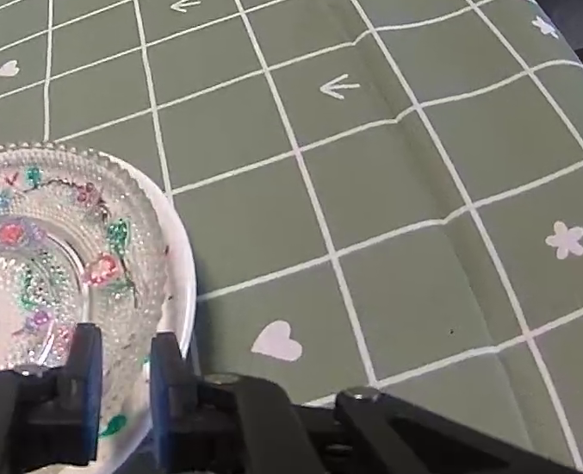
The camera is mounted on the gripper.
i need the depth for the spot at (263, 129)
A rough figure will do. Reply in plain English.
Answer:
The camera is 25 cm from the spot at (263, 129).
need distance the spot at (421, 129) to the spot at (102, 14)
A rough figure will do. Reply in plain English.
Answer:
Approximately 19 cm.
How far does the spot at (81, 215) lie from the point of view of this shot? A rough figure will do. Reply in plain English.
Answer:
Close to 22 cm.
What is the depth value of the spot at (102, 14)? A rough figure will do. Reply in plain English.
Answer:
Estimated at 33 cm.
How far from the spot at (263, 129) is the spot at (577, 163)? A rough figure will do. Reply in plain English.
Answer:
I'd say 12 cm.
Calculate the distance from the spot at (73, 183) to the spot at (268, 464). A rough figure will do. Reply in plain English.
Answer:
They're about 18 cm apart.
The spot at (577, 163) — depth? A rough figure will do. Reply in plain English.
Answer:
Its depth is about 22 cm.
